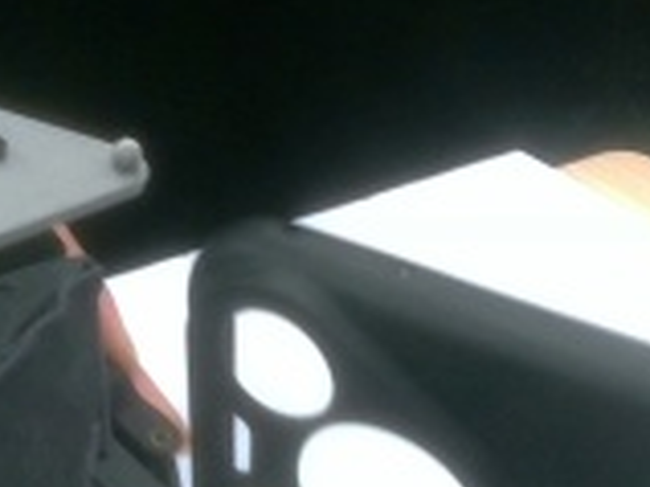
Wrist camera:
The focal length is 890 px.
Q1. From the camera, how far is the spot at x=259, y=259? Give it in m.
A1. Maybe 0.118 meters.

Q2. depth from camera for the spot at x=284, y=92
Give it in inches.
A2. Estimated at 52.5 inches.

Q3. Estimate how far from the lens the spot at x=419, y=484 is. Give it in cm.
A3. Close to 11.9 centimeters.

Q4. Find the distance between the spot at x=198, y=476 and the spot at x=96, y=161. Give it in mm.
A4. It comes to 65 millimeters.

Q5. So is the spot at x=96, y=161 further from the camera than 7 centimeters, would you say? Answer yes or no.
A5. yes

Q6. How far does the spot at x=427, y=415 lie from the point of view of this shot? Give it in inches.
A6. 4.4 inches from the camera.

